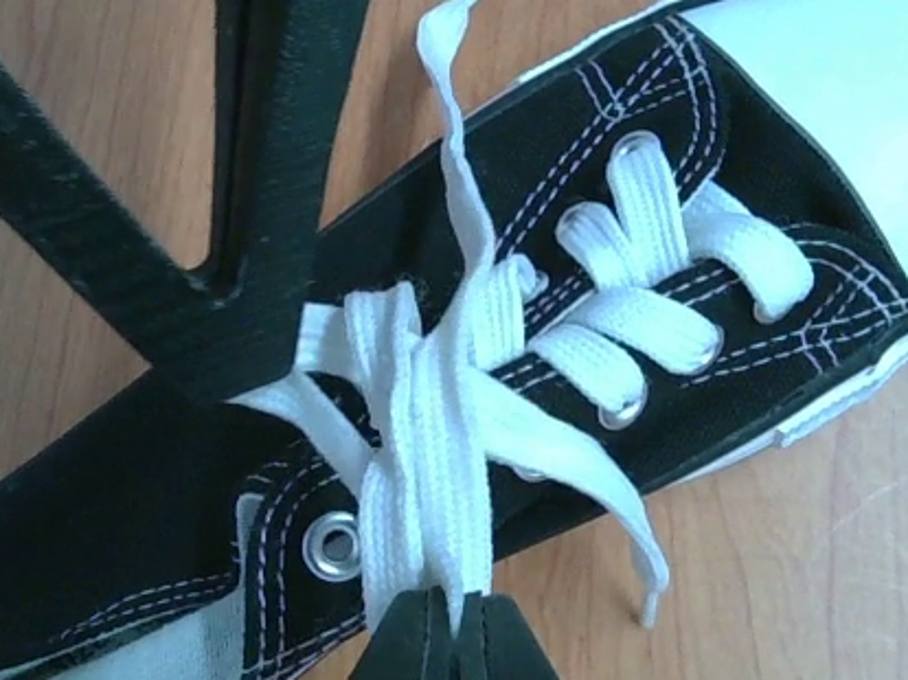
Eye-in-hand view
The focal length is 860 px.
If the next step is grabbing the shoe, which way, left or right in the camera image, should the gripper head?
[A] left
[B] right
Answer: B
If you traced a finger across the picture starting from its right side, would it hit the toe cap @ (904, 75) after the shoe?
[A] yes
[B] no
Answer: B
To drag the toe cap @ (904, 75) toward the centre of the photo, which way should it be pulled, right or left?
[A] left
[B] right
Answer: A
